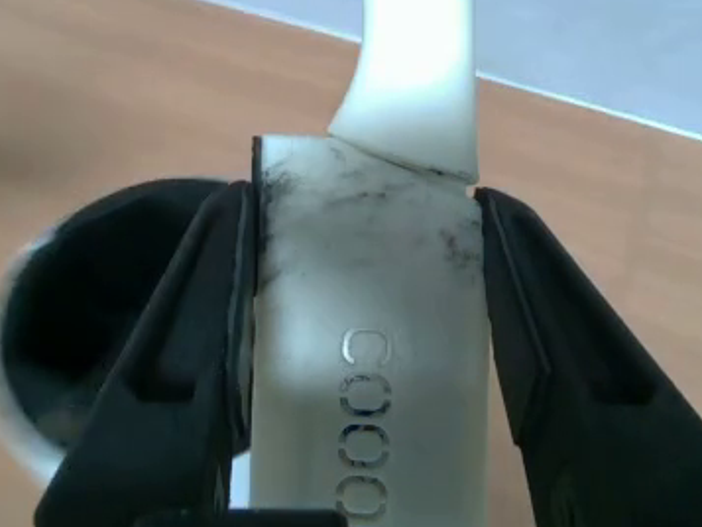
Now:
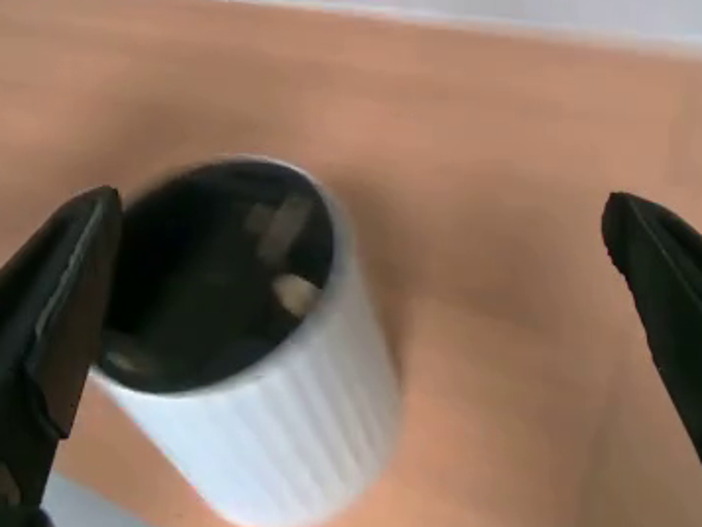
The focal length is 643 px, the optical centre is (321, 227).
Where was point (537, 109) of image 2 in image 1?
[498, 166]
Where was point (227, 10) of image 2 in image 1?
[178, 8]
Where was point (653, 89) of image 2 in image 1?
[610, 164]
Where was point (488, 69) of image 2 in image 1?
hidden
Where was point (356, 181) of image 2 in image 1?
hidden
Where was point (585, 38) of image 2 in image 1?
[551, 103]
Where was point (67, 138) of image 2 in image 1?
out of view
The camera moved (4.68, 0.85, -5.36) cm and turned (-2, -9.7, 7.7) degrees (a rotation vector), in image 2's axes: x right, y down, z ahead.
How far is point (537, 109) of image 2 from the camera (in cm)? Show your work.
Match in image 1: (498, 166)
Lens distortion: small
With the camera's turn undone = (498, 166) rotated by (2, 9.7, -7.7) degrees = (611, 106)
Shift in x = 611 − 537 = 74 px
Pixels from centre = 611 − 321 = 290 px
Depth = (focal length × move right − pixels from centre × move ahead) / shift = (643 × 4.68 − 290 × (-5.36)) / 74 = (3009.24 − (-1554.4)) / 74 = 4563.64 / 74 = 61.7 cm
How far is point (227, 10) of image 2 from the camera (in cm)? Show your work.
Match in image 1: (178, 8)
Lens distortion: small
With the camera's turn undone = (178, 8) rotated by (2, 9.7, -7.7) degrees = (259, 3)
Shift in x = 259 − 227 = 32 px
Pixels from centre = 259 − 321 = -62 px
Depth = (focal length × move right − pixels from centre × move ahead) / shift = (643 × 4.68 − (-62) × (-5.36)) / 32 = (3009.24 − 332.32) / 32 = 2676.92 / 32 = 83.7 cm
